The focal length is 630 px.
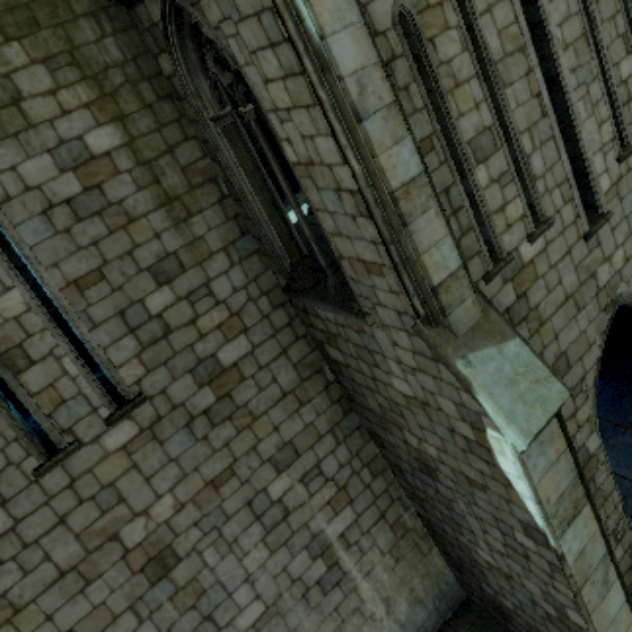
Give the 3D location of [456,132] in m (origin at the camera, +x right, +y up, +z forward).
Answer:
(1.73, 2.27, 7.26)

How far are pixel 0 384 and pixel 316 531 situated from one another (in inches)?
241

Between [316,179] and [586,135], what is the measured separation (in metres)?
4.34

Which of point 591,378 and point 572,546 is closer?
point 572,546

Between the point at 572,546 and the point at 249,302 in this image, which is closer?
the point at 572,546

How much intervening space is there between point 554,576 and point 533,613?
2117 mm

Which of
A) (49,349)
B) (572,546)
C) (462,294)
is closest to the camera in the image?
(462,294)

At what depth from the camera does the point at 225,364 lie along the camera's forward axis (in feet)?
33.5

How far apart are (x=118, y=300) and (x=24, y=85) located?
299 cm

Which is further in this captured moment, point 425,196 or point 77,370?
point 77,370

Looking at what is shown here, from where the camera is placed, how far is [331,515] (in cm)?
1137

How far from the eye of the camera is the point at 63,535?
957cm

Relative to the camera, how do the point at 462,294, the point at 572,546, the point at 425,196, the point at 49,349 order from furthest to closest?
1. the point at 49,349
2. the point at 572,546
3. the point at 462,294
4. the point at 425,196

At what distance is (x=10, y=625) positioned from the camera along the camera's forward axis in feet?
31.1

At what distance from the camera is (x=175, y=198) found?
30.5 feet

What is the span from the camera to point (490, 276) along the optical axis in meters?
7.92

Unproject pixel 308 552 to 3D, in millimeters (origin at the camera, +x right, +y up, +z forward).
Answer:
(-1, -3771, 11258)

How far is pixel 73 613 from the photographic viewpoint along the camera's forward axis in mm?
9767

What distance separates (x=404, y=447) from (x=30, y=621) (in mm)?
5346

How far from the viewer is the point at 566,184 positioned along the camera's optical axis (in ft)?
27.7

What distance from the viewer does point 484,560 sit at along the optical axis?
422 inches

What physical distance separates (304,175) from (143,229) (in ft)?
9.72

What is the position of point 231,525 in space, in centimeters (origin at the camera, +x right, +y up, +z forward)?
(-115, -307, 1060)
